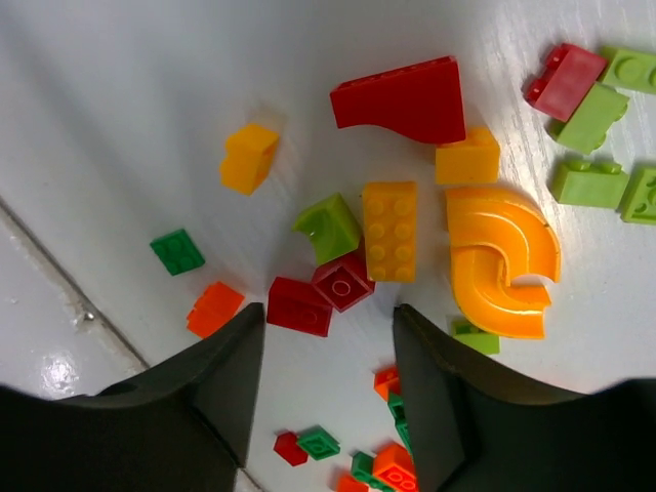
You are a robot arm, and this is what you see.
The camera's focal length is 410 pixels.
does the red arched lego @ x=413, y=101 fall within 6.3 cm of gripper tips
no

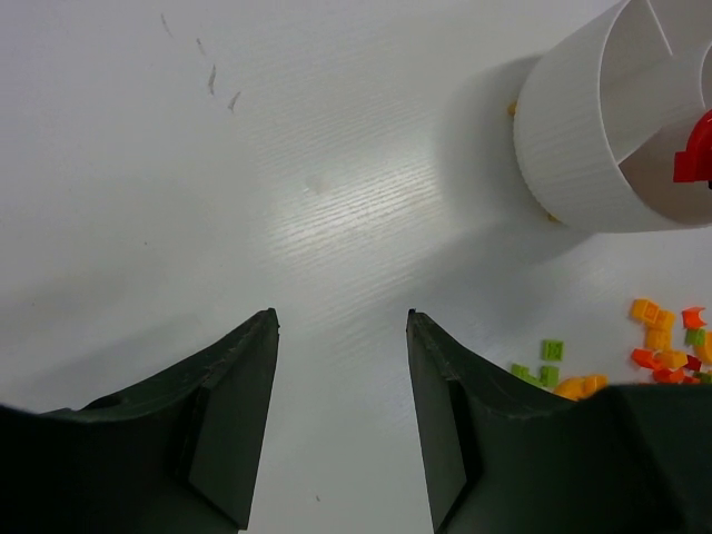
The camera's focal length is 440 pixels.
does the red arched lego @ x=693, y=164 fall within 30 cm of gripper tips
yes

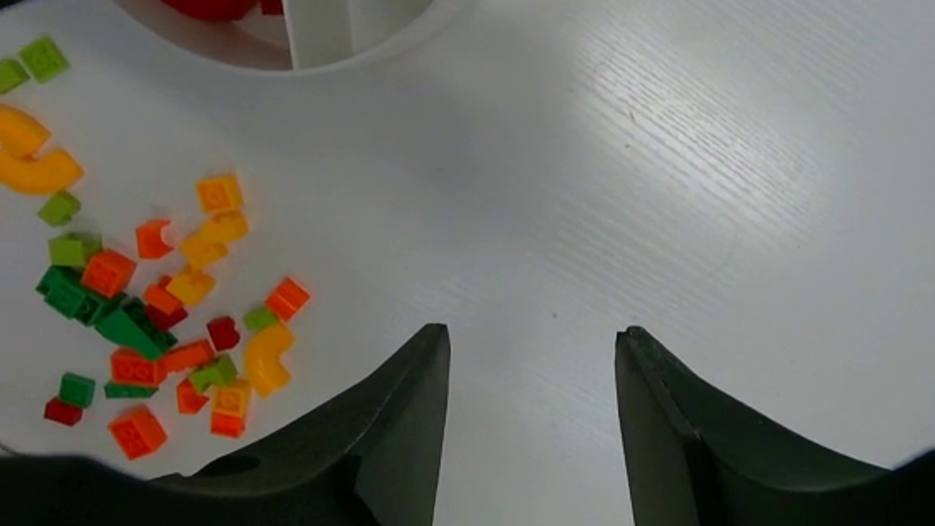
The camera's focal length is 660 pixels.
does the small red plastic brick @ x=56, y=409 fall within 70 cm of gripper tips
yes

